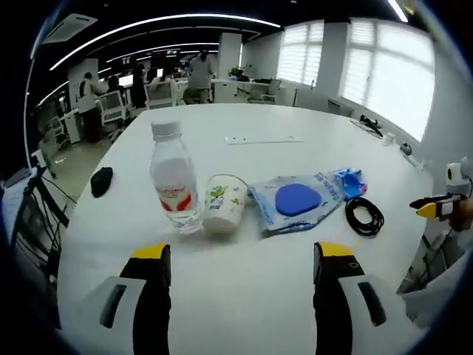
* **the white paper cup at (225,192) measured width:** 5.9 centimetres.
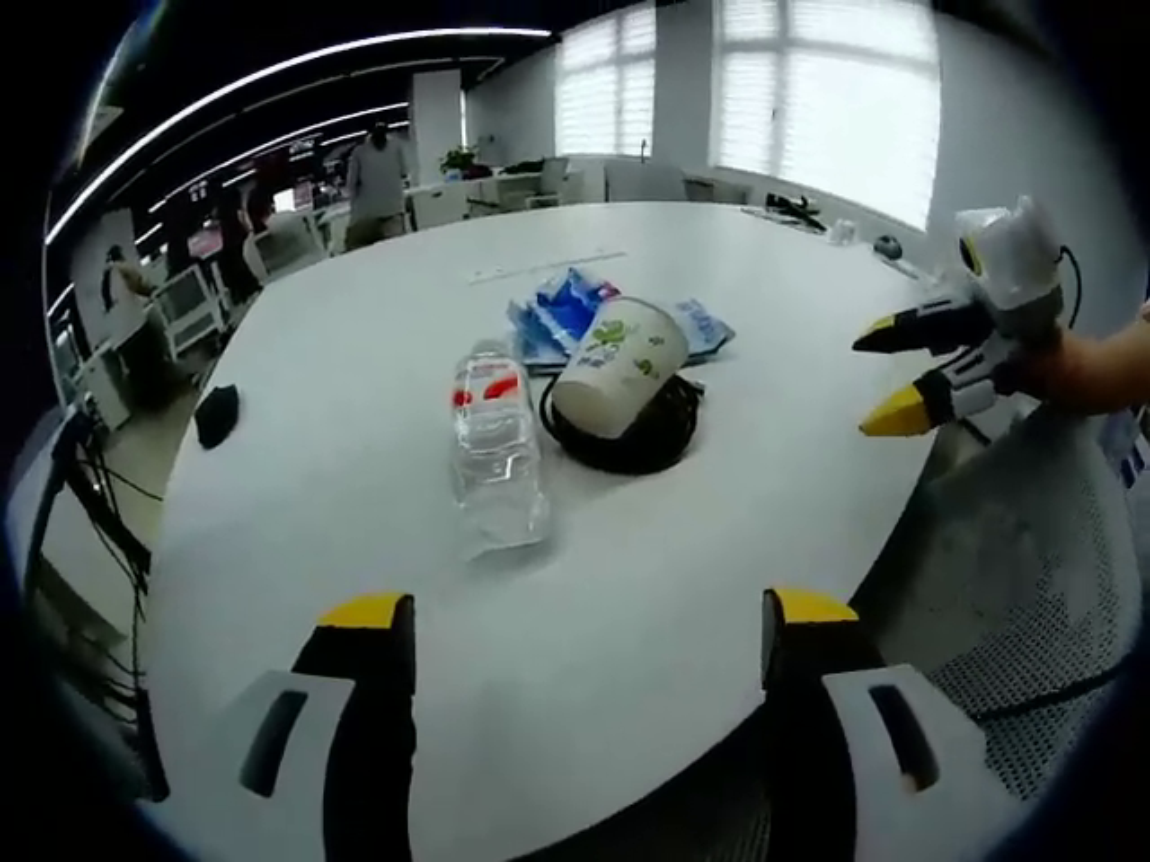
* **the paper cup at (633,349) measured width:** 5.7 centimetres.
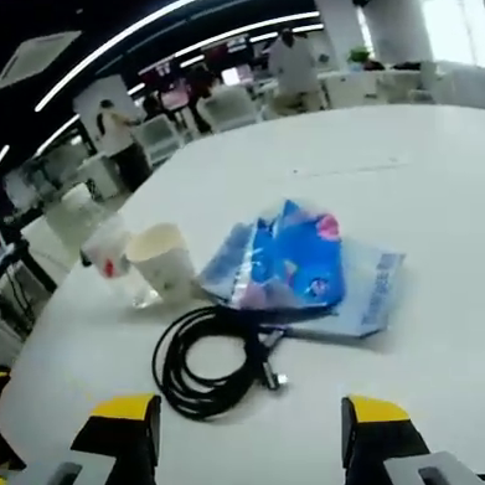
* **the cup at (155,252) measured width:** 5.6 centimetres.
